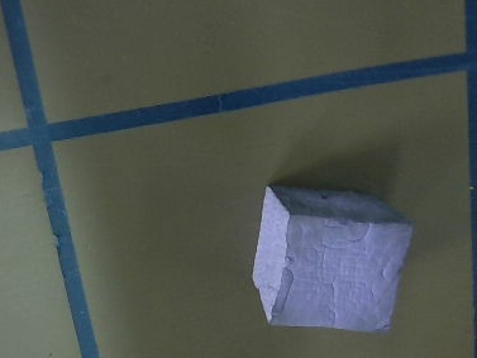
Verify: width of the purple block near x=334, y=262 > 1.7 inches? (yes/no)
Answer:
yes
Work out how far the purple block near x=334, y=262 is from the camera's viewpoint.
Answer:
About 29.8 centimetres from the camera.
